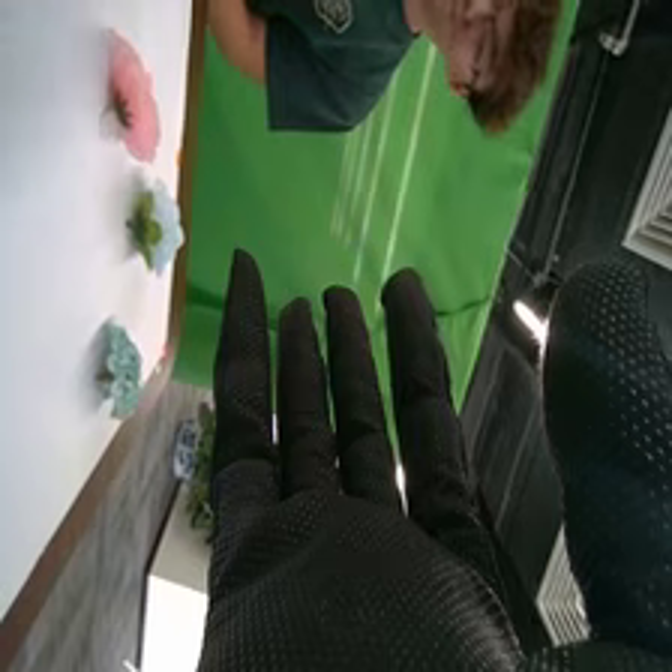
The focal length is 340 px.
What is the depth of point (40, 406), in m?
0.219
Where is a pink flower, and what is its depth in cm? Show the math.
Location: (130, 100)
Edge pixels: (113, 99), (151, 92)
Size in pixels = √((151 − 113)² + (99 − 92)²) = 39 px
Physical size ≈ 2.6 cm
Depth = focal length × physical size ÷ size in pixels = 340 × 2.6 ÷ 39 = 22.7 cm
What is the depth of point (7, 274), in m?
0.180
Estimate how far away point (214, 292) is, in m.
1.399
